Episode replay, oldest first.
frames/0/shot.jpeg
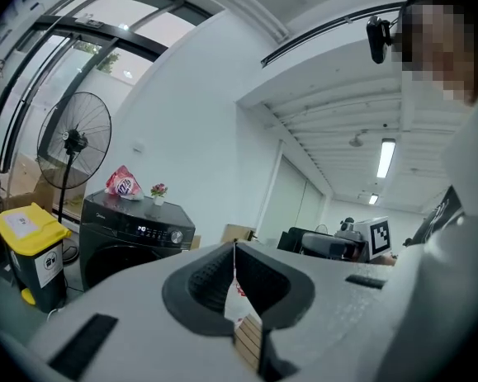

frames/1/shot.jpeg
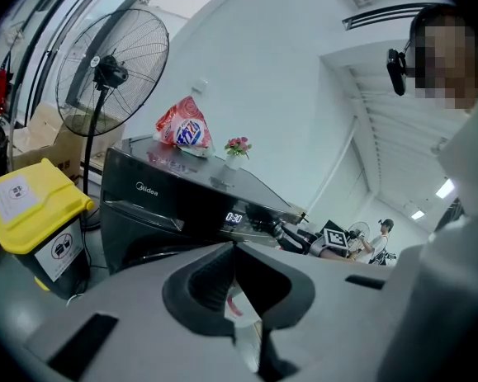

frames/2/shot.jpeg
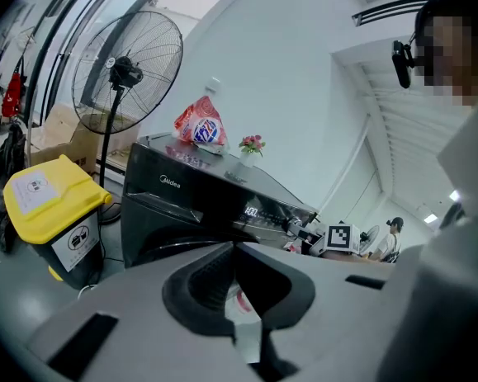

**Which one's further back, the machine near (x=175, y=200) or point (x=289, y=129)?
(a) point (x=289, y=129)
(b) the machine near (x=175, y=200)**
a

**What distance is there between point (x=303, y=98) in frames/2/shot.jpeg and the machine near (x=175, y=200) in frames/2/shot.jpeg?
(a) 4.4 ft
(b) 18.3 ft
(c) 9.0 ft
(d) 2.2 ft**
a

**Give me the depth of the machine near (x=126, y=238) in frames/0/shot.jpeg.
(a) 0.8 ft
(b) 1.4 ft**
b

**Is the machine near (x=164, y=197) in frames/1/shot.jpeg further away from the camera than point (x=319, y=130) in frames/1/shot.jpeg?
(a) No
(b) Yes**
a

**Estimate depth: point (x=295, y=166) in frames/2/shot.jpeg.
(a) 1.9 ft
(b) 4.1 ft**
b

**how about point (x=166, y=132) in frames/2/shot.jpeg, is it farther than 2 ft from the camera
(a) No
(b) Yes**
a

